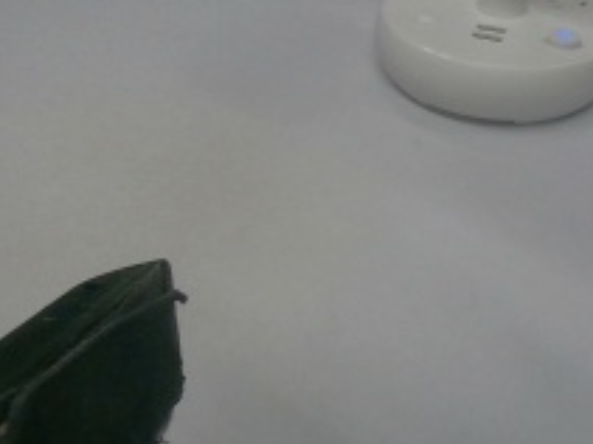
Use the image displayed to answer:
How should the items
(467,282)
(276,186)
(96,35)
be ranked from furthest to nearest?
1. (96,35)
2. (276,186)
3. (467,282)

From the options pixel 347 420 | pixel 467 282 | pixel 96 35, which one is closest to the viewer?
pixel 347 420

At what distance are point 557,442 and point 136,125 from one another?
0.702 ft

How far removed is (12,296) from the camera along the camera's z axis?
0.214 meters

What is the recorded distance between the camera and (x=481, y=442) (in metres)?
0.156

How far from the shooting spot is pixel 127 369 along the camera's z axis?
0.076 meters

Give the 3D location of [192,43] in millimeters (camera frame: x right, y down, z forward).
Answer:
(-51, -92, 335)

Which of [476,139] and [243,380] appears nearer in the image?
[243,380]

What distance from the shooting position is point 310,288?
203 millimetres

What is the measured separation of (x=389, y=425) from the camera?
0.163 meters

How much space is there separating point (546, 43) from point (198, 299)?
17.9cm

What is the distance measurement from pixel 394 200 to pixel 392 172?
0.017m

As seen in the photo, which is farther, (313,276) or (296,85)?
(296,85)

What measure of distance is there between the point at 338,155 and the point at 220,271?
74 millimetres

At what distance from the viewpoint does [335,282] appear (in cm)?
20.4

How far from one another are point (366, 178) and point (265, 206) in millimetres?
41

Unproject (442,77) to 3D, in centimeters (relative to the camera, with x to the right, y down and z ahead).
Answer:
(6.3, -6.2, 25.6)

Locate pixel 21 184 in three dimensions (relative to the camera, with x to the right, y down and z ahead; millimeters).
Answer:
(-103, -14, 258)

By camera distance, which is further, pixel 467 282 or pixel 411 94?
pixel 411 94

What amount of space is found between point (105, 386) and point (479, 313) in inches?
5.52

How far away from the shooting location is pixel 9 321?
206mm

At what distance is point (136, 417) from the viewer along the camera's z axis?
78 mm

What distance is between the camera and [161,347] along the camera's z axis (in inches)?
3.26
